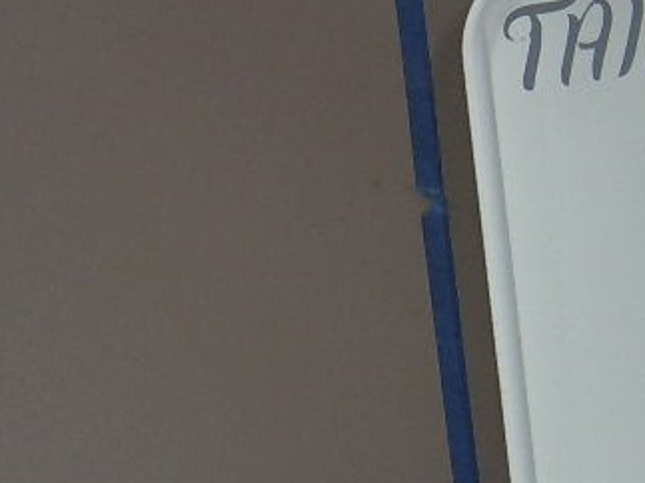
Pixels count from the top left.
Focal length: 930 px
Please report the distance between the lens and the surface at x=20, y=414. -> 35.6 cm.
how far away is the surface at x=132, y=388 from the camera in this shot -> 35.5 cm.
How far into the scene is the surface at x=624, y=46, counting from the camera? -> 34.1 cm.
Work out how far the surface at x=8, y=98 is from the camera's viewpoint. -> 34.5 cm.
Range to the surface at x=104, y=392? -> 35.5 cm.
what is distance of the surface at x=422, y=28 to the camera -> 34.3 cm.
depth of the surface at x=278, y=416 -> 35.6 cm.
